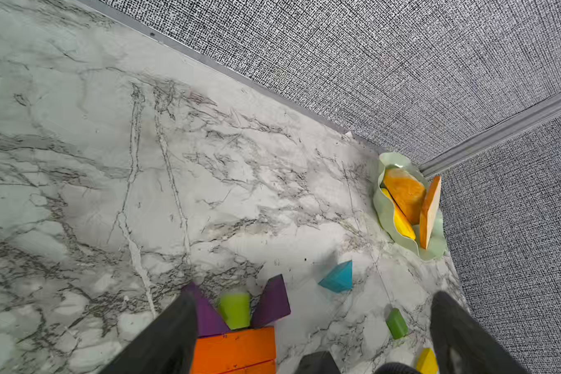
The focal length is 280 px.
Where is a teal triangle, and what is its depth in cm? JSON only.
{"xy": [337, 281], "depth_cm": 38.0}
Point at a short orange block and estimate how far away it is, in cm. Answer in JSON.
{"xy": [227, 352], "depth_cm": 26.0}
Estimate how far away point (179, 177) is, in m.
0.318
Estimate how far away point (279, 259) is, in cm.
36.2
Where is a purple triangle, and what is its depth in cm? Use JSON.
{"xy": [274, 302], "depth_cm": 29.9}
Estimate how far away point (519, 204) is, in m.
0.678
